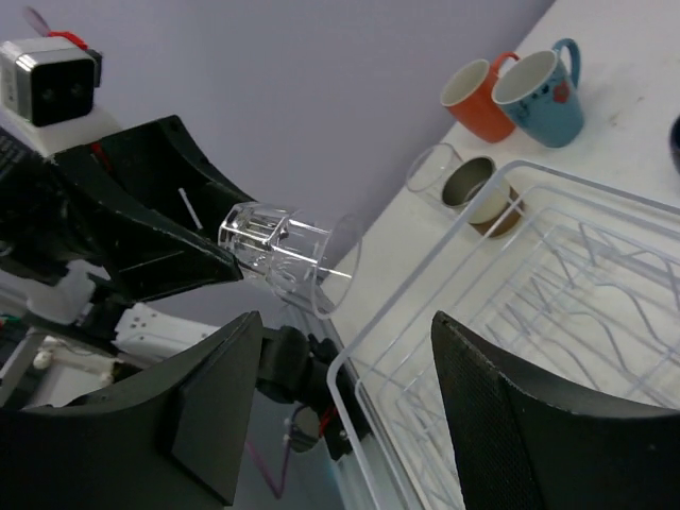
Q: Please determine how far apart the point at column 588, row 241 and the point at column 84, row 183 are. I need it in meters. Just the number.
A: 0.444
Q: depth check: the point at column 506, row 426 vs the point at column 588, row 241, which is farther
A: point at column 588, row 241
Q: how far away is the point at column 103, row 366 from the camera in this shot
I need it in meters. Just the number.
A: 1.401
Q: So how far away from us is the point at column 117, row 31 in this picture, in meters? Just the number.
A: 0.585
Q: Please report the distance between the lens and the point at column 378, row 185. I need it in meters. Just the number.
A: 0.807
